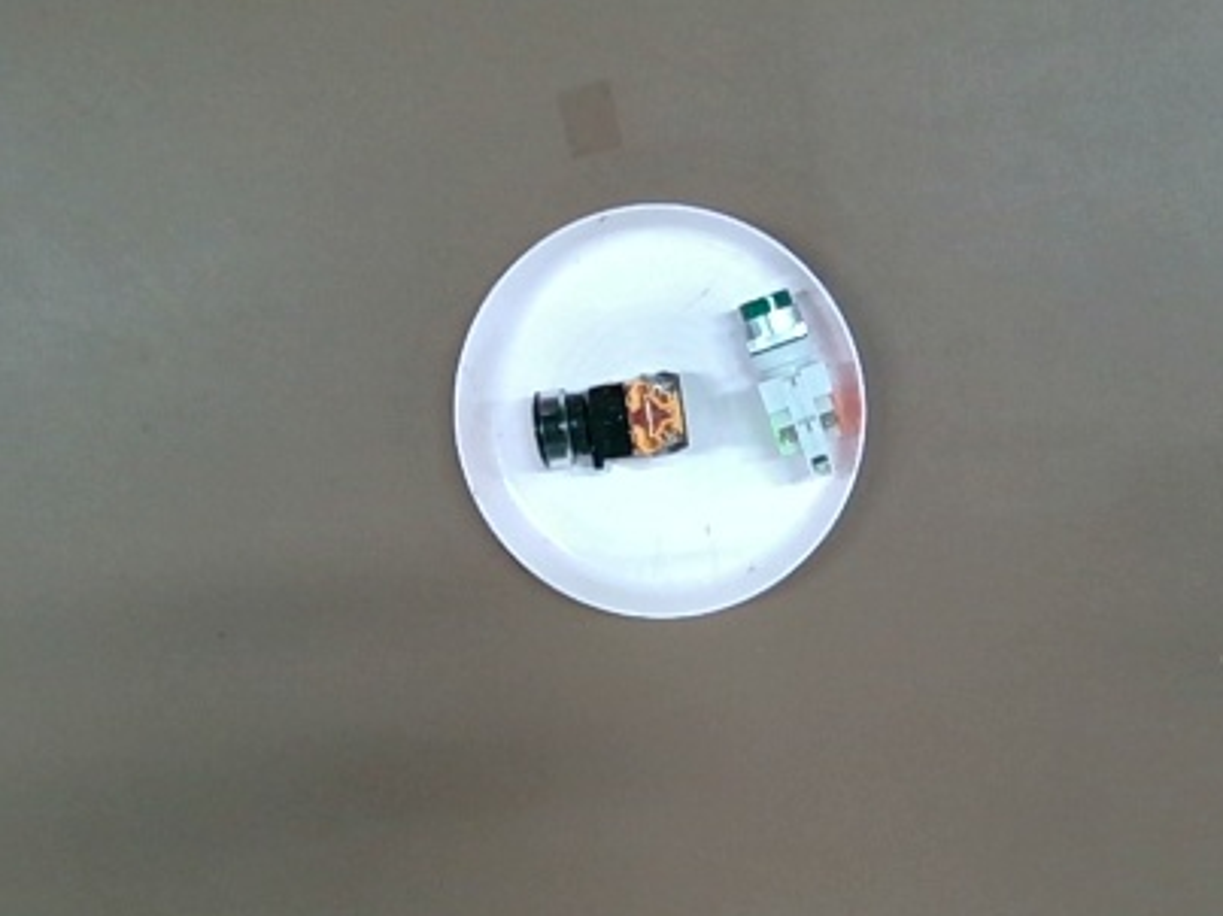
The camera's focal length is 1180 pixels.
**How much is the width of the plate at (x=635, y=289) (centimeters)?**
18.5

